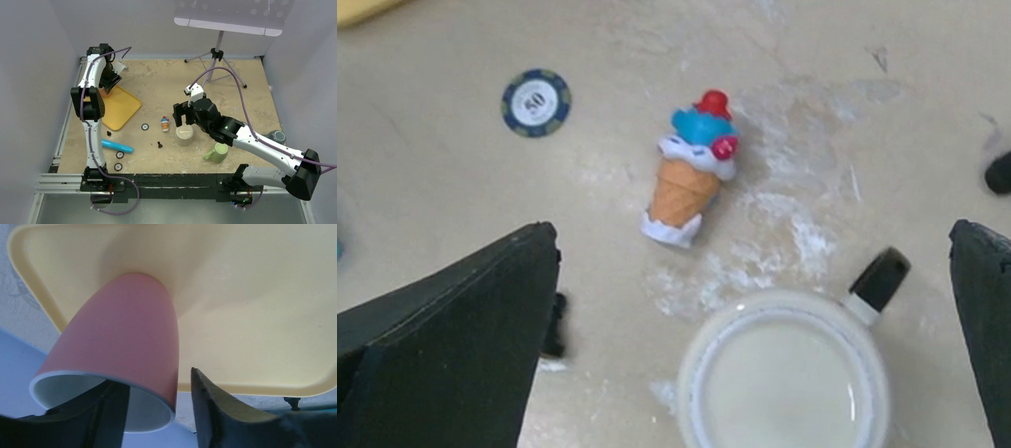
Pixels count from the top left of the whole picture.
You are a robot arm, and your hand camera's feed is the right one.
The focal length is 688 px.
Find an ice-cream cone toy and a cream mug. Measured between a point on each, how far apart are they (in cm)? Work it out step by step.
Ice-cream cone toy: at (691, 171), depth ≈ 33.0 cm
Cream mug: at (784, 396), depth ≈ 25.3 cm
Gap across the image ≈ 9.2 cm
Depth gap = 33.0 - 25.3 = 7.7 cm
Distance = √(gap across the image² + depth gap²) = √(9.2² + 7.7²) = 12.0 cm
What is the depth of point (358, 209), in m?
0.379
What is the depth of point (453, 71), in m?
0.393
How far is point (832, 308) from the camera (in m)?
0.259
